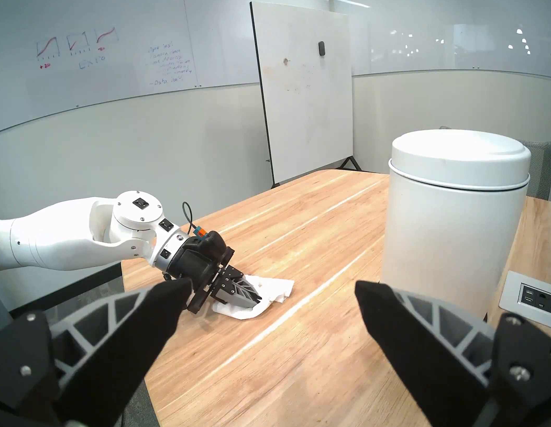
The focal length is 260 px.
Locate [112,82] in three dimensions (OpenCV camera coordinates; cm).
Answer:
(-106.8, -85.9, 150.1)

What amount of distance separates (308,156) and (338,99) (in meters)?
0.696

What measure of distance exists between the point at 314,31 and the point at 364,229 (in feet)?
7.348

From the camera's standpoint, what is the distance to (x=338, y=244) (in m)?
0.596

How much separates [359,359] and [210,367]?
21.0 cm

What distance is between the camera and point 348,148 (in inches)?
115.58

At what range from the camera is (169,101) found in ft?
5.842

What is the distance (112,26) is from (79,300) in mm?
1922

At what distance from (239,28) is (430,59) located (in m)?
1.746

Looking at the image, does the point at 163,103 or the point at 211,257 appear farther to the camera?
the point at 163,103

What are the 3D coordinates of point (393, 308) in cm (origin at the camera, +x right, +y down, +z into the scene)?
(3.9, 3.1, 8.1)

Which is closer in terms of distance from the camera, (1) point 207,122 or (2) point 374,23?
(1) point 207,122

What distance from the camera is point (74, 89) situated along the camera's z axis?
1.366m

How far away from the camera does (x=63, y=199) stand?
149.6 cm

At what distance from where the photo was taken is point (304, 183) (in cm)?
102.9

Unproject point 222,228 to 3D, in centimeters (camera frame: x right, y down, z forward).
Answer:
(-15.7, 4.3, 74.7)

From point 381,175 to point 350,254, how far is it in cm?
58.1

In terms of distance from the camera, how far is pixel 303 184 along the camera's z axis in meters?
1.018

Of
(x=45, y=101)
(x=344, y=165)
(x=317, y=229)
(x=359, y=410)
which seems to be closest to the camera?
(x=359, y=410)

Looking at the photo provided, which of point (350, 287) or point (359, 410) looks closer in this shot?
point (359, 410)

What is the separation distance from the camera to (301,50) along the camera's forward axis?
82.66 inches

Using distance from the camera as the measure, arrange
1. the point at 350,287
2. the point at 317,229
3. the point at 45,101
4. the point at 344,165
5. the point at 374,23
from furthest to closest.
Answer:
the point at 344,165 > the point at 374,23 > the point at 45,101 > the point at 317,229 > the point at 350,287

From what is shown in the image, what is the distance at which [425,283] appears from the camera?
11.91 inches
